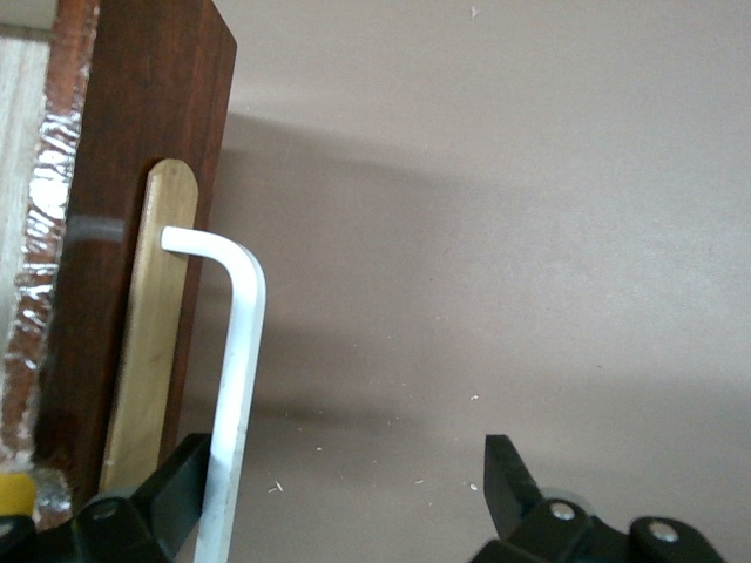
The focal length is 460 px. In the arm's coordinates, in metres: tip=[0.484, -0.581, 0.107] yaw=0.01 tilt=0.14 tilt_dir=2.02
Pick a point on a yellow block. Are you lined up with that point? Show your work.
Yellow block: pixel (19, 486)
Going straight down, the gripper lands at: (374, 394)
Offset right in the image ≈ -0.077 m
Offset up in the image ≈ 0.011 m (measured parallel to the ground, though from here the point appears below the landing spot)
Image right, in the arm's axes = (cos(yaw), sin(yaw)) = (cos(0.01), sin(0.01)) = (1.000, 0.010)
Image up, in the arm's axes = (-sin(yaw), cos(yaw)) = (-0.010, 1.000)
Move = offset right · image right + offset up · image up = -0.077 · (1.000, 0.010) + 0.011 · (-0.010, 1.000) = (-0.077, 0.010) m
Goal = tip + move = (0.484, -0.581) + (-0.077, 0.010) = (0.407, -0.571) m
Length of the move = √((-0.077)² + 0.010²) = 0.078 m
Lined up (within 0.02 m)? 0.078 ≥ 0.02, so no
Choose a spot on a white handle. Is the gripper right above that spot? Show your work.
White handle: pixel (243, 269)
Going straight down, the gripper lands at: (374, 394)
Offset right in the image ≈ -0.027 m
Offset up in the image ≈ 0.066 m
Image right, in the arm's axes = (cos(yaw), sin(yaw)) = (cos(0.01), sin(0.01)) = (1.000, 0.010)
Image up, in the arm's axes = (-sin(yaw), cos(yaw)) = (-0.010, 1.000)
Move = offset right · image right + offset up · image up = -0.027 · (1.000, 0.010) + 0.066 · (-0.010, 1.000) = (-0.028, 0.066) m
Goal = tip + move = (0.484, -0.581) + (-0.028, 0.066) = (0.456, -0.515) m
Length of the move = √((-0.028)² + 0.066²) = 0.072 m
Lined up (within 0.02 m)? 0.072 ≥ 0.02, so no
